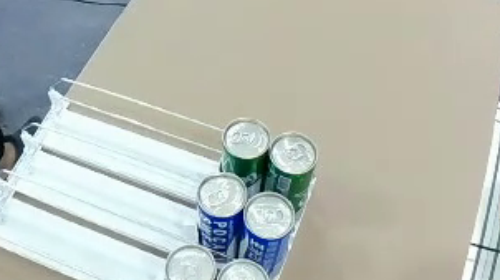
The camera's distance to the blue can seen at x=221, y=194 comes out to 23.7 in.
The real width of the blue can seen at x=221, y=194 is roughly 1.7 in.
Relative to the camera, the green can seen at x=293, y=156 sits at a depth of 24.2 in.
